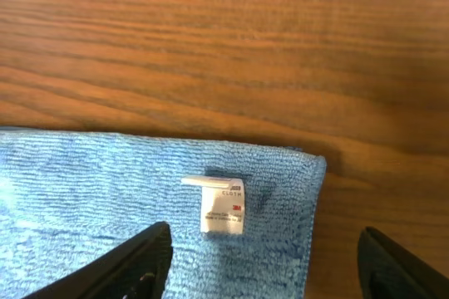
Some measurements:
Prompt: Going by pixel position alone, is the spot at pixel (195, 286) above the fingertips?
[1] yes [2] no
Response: [2] no

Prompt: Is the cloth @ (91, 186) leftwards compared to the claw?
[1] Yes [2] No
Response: [1] Yes

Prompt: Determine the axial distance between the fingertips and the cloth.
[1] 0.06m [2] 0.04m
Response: [2] 0.04m

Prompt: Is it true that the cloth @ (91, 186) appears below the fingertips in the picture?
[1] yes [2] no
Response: [2] no

